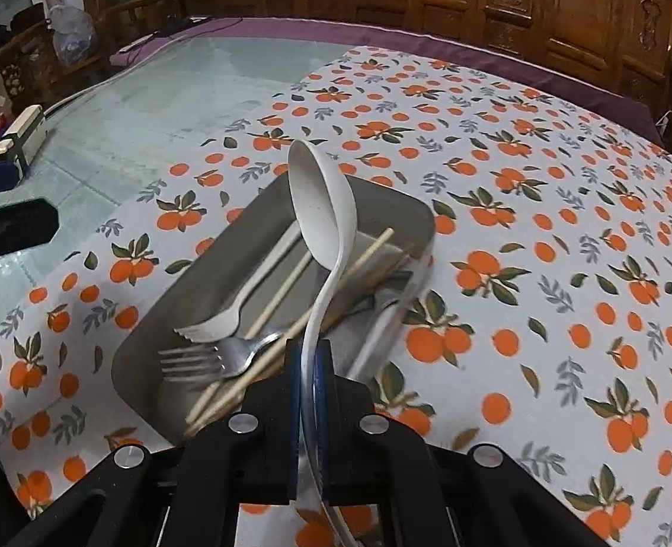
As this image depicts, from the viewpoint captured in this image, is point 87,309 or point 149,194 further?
point 149,194

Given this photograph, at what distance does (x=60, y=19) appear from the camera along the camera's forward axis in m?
1.035

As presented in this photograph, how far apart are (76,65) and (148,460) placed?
1.913 m

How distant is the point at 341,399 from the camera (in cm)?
9.5

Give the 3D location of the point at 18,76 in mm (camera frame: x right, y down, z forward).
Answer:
(-968, -607, 676)

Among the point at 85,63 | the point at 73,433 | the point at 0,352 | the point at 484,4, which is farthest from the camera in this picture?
the point at 85,63

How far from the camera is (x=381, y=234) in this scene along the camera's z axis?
271mm

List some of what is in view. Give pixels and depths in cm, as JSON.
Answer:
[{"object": "metal fork", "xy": [214, 357], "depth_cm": 22.7}, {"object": "white ladle-shaped spoon", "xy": [319, 206], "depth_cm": 16.7}, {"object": "wooden block", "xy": [25, 132], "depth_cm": 40.4}, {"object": "white plastic fork", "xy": [221, 318], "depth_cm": 24.4}, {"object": "steel tray", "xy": [190, 270], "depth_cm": 21.1}]

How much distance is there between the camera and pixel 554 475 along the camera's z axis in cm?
17.2

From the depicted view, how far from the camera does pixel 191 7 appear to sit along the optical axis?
1430mm

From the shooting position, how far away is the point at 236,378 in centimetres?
21.8

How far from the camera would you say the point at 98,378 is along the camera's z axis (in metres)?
0.218

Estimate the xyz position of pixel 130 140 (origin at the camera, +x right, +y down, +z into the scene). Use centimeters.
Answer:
(-29.3, -19.1, 43.9)

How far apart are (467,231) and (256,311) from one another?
186mm

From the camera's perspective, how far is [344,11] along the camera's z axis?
113.3cm

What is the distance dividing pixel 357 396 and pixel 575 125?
547 millimetres

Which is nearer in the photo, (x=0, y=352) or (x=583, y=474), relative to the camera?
(x=583, y=474)

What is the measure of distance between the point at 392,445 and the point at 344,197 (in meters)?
0.098
